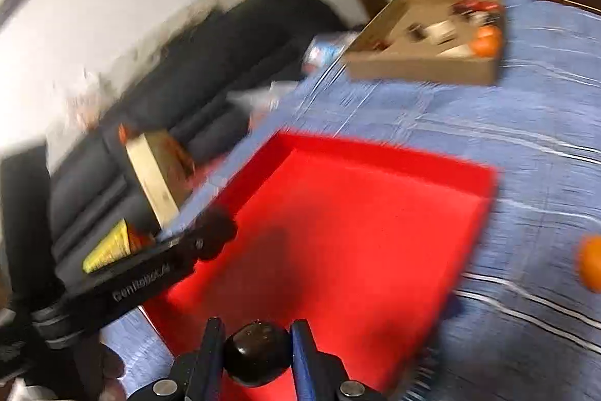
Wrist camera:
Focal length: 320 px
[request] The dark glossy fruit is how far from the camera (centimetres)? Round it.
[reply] Looks like 11 cm.
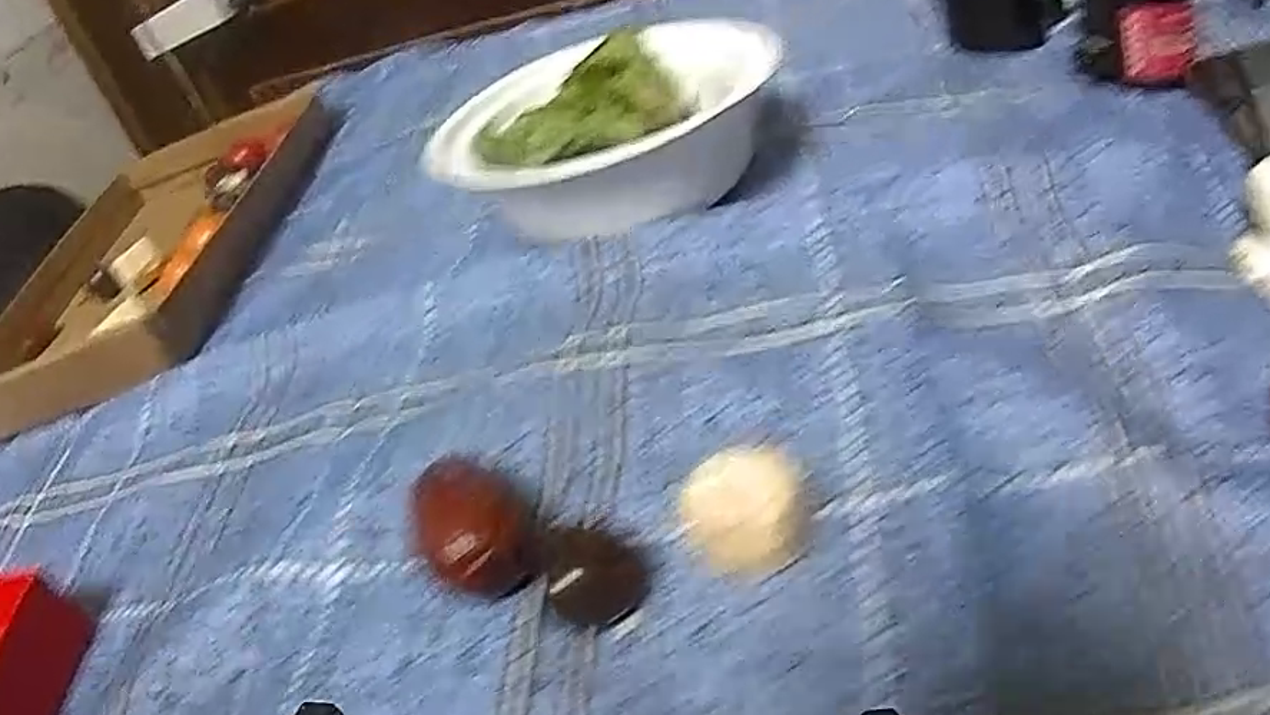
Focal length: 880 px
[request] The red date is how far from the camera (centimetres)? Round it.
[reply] Looks like 23 cm.
